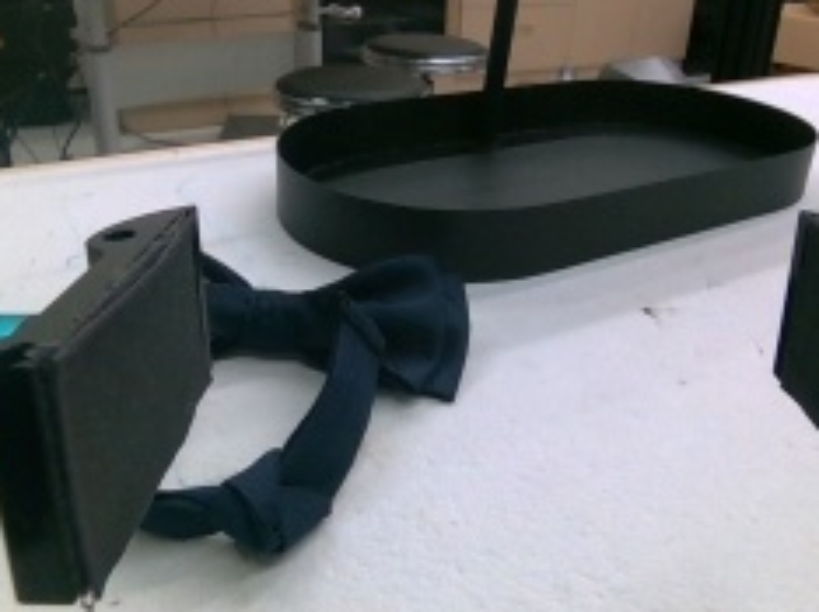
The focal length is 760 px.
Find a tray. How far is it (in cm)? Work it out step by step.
Position in the image: (526, 180)
Opposite edges: (277, 208), (810, 151)
Apparent span = √((810 - 277)² + (208 - 151)²) = 536 px
Physical span ≈ 25.4 cm
Distance = focal length · physical span / apparent span = 760 · 25.4 / 536 = 36.0 cm
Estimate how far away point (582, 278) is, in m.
0.30
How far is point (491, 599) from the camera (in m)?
0.16
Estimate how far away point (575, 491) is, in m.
0.19
